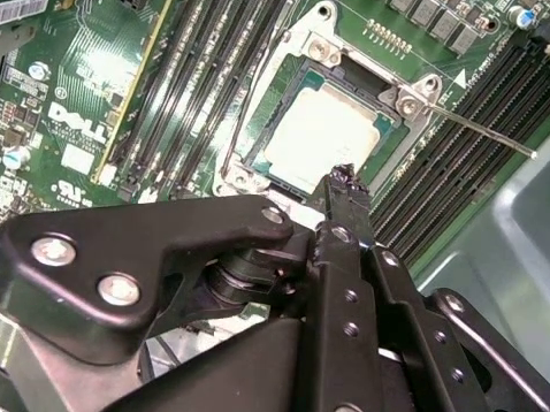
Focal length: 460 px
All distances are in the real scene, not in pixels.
Q: Based on this photo, what's the distance between the point at [40, 172] and the point at [121, 63]? Round it.
A: Approx. 7 centimeters
Q: Tell me how far into the scene the point at [510, 173] sits, measured from the camera. Round it.
A: Approx. 22 centimeters
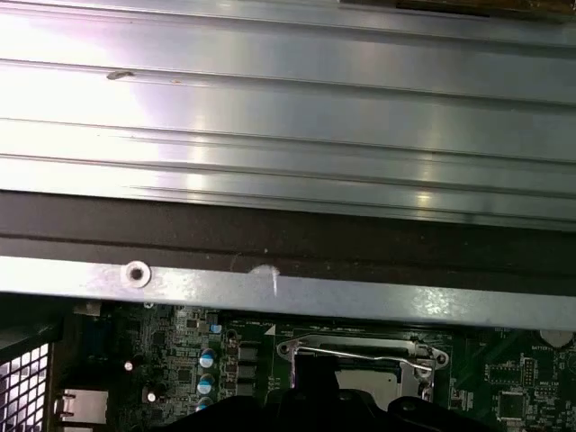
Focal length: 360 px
Q: Based on this photo, what's the distance between the point at [487, 201] and the point at [174, 323]? Round it.
A: Approx. 22 centimeters
Q: Tell me how far into the scene the point at [282, 308] sits, measured from the camera. Round it.
A: Approx. 6 centimeters
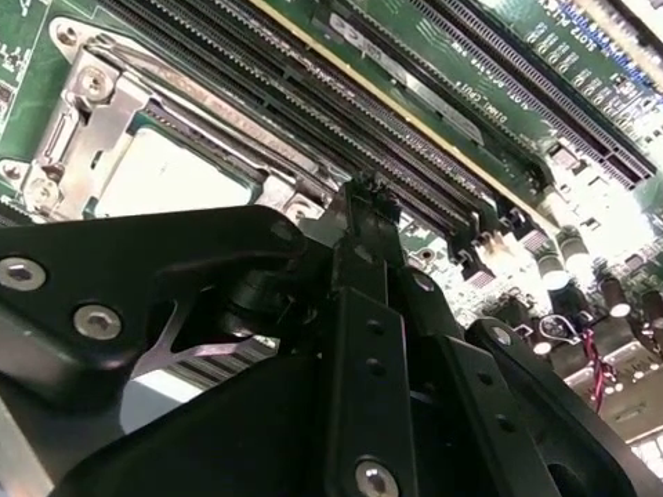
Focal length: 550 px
Q: Based on this photo, what's the distance between the point at [450, 380] and the point at [589, 216]? Round it.
A: Approx. 10 centimeters
Q: Tell me how far into the scene the point at [450, 380] sits, measured from the camera. Round it.
A: Approx. 9 centimeters
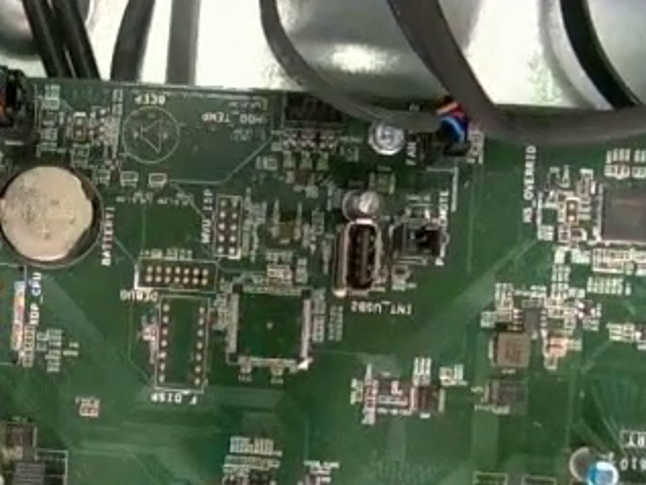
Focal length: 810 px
Q: Based on this photo, what's the distance between the point at [492, 428] and the point at [137, 162]? Round it.
A: Approx. 9 centimeters
Q: Tell me how far into the scene the point at [492, 428] sits, measured from the camera. Round it.
A: Approx. 18 centimeters
